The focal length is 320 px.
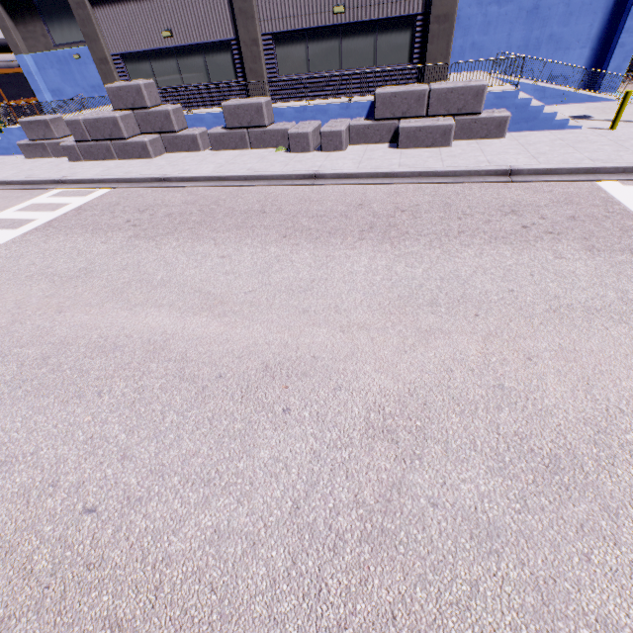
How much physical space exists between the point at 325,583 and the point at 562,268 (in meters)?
6.25

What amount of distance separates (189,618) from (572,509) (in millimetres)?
3461

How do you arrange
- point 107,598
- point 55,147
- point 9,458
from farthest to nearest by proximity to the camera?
point 55,147 → point 9,458 → point 107,598

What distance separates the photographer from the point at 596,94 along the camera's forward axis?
57.9 ft

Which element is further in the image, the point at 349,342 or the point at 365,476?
the point at 349,342

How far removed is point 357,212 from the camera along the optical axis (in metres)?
8.58

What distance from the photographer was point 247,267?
6809 millimetres

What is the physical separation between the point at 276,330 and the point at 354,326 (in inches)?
49.9

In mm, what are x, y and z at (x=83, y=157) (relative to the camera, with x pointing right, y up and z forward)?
(-11459, 7809, 15570)

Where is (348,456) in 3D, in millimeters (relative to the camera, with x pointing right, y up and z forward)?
(352, -1534, 3469)

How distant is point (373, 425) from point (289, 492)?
1.18 metres

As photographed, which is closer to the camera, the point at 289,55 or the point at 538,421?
the point at 538,421

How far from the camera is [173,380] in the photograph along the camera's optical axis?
4535mm

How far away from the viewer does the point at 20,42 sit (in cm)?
2367

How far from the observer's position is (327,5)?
41.9ft

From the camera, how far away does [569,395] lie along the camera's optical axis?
3809mm

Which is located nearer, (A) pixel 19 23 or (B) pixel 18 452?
(B) pixel 18 452

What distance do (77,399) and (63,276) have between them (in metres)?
4.25

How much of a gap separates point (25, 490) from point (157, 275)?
4.41 m

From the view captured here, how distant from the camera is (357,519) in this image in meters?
3.00

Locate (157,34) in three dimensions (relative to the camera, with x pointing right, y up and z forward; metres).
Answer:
(-7.37, 13.11, 14.70)

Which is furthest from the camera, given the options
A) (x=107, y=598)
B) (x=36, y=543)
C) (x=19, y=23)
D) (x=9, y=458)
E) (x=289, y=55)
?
(x=19, y=23)

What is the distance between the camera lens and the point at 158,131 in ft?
48.7
